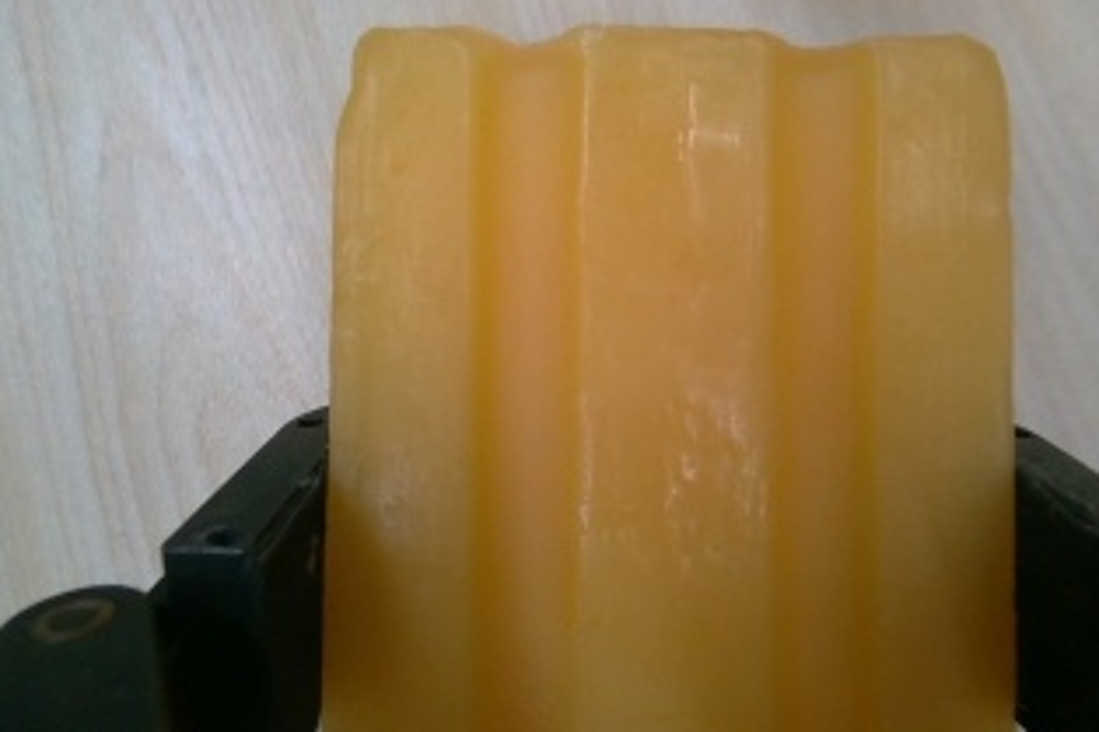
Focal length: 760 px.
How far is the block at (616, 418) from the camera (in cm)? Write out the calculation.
Physical span ≈ 6.8 cm
Edge pixels: (330, 418), (1009, 418)
Span in pixels = 1009 - 330 = 679 px
Depth = focal length * physical span / span in pixels = 760 * 6.8 / 679 = 7.6 cm
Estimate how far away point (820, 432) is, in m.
0.07
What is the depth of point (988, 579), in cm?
7.5
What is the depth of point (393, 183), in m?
0.07
